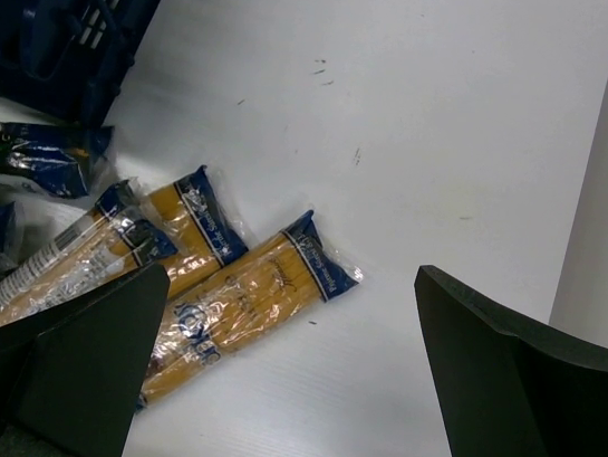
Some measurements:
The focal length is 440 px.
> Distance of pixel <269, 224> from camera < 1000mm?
Yes
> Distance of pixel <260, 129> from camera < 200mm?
No
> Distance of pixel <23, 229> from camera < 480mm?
Yes
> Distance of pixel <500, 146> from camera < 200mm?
No
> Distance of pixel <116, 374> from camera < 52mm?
No
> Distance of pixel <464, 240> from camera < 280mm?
No
